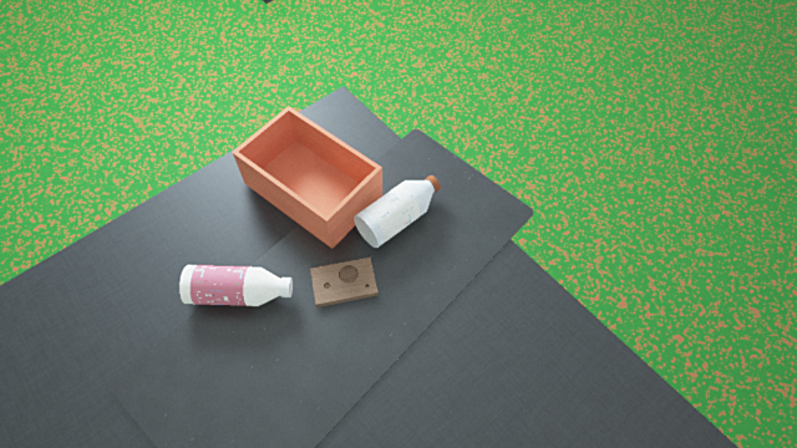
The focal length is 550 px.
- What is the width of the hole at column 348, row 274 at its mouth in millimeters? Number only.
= 33
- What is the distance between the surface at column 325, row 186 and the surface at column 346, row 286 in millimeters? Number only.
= 207
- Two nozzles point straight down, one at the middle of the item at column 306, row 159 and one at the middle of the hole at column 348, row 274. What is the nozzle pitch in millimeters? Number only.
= 188
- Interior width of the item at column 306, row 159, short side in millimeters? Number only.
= 121
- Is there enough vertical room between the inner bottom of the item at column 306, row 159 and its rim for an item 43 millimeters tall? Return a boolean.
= true
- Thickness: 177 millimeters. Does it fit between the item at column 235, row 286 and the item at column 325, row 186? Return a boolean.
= false
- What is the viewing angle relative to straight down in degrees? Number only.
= 31
